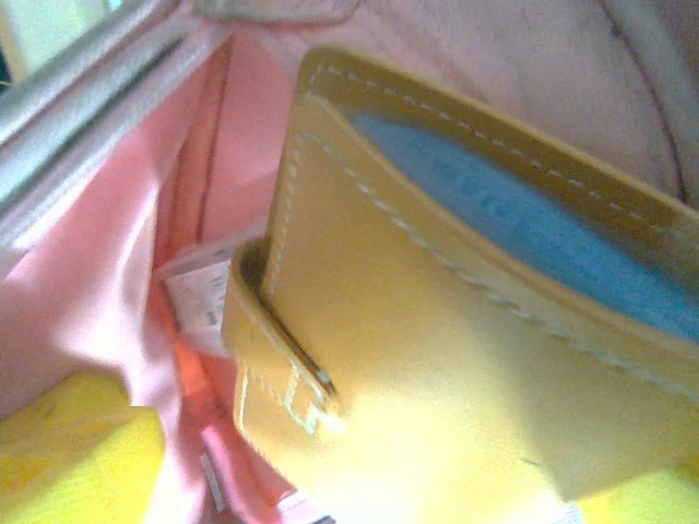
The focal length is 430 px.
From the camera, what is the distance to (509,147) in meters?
0.076

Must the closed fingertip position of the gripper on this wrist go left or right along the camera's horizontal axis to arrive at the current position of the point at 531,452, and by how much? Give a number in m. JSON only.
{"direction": "right", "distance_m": 0.027}

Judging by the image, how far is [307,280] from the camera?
0.081 m

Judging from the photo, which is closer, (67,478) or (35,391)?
(67,478)

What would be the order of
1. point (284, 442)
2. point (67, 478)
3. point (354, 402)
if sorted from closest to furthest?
point (67, 478) < point (354, 402) < point (284, 442)

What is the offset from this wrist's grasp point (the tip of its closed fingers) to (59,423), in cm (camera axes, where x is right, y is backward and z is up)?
(-7.0, -0.7, -0.2)

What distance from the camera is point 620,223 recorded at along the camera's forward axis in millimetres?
76

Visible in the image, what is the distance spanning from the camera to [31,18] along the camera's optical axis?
0.495 meters

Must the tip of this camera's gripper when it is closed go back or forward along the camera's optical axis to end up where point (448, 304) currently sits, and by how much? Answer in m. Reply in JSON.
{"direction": "back", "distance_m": 0.029}

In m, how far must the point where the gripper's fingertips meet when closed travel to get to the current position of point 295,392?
0.015

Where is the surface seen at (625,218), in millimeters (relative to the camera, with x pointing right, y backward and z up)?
(49, -76, 8)

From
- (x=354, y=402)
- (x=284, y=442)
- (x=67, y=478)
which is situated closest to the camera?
(x=67, y=478)

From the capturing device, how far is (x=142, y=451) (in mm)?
85

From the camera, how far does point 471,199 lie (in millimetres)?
68

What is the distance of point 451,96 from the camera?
75 millimetres

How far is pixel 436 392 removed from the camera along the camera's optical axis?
0.242 ft

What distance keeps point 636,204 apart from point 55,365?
130 millimetres

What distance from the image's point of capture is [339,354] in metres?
0.083

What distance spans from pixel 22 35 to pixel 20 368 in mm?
574

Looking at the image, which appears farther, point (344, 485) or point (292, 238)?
point (344, 485)

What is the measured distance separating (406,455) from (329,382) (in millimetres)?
21

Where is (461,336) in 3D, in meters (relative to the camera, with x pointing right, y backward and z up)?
(0.017, -0.066, -0.011)

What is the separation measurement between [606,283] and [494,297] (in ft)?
0.063

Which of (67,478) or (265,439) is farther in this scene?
(265,439)

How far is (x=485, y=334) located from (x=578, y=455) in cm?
2.4

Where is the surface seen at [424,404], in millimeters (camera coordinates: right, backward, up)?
(13, -76, -24)

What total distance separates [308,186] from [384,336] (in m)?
0.029
